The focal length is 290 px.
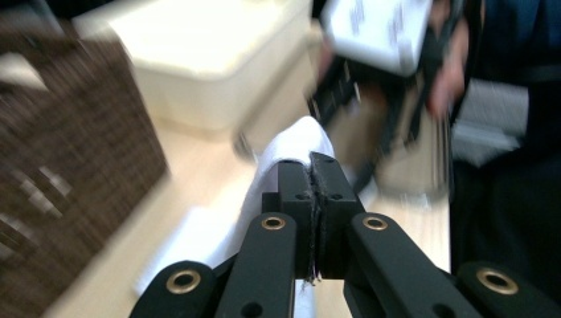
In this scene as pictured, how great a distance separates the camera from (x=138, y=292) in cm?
18.5

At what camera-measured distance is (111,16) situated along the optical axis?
1.181 ft

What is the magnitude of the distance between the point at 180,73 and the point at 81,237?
0.15 meters

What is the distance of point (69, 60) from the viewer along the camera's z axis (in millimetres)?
148

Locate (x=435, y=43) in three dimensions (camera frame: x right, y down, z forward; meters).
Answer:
(0.102, -0.076, 0.187)

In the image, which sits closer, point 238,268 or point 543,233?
point 238,268

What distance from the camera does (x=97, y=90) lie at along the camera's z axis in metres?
0.17

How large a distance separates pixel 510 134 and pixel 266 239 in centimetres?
171.2

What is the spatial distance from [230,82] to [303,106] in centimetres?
9.4

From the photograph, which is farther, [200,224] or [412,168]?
[412,168]

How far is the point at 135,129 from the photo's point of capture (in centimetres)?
20.7

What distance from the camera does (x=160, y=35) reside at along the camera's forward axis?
1.379 feet

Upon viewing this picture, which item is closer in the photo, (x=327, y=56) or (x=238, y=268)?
(x=238, y=268)

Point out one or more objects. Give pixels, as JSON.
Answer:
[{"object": "white sock", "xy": [291, 149]}]

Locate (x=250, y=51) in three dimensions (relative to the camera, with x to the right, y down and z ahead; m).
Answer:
(-0.030, -0.107, 0.284)

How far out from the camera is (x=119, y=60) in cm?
17.4

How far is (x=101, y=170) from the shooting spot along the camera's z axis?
188mm

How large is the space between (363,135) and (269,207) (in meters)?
0.22
